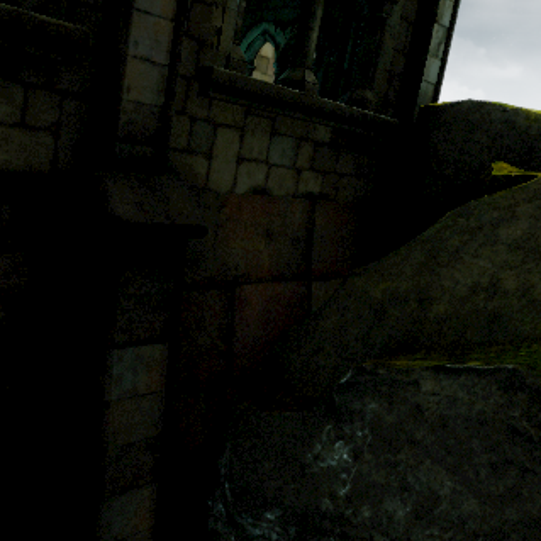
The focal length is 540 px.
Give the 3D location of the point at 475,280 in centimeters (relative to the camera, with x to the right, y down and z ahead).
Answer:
(150, 6, 444)

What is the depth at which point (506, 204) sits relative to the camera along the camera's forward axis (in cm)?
456

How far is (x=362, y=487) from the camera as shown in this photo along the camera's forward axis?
13.1 feet

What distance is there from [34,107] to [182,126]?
4.11 feet

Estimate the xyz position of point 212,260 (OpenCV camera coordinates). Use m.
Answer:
(-0.54, -0.10, 4.78)

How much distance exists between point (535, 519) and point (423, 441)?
2.24 ft

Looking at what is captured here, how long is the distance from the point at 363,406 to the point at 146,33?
303cm

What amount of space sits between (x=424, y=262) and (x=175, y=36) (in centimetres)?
271

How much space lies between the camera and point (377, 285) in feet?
16.4

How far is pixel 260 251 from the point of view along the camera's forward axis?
17.2 ft

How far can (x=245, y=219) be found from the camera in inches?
199

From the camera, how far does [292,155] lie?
533 centimetres

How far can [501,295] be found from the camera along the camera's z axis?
168 inches

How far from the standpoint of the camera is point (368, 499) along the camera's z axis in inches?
155

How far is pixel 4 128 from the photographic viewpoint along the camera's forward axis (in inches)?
124

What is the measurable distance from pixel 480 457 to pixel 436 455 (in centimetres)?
26

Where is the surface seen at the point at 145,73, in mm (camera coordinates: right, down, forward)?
(-899, -1393, 3671)
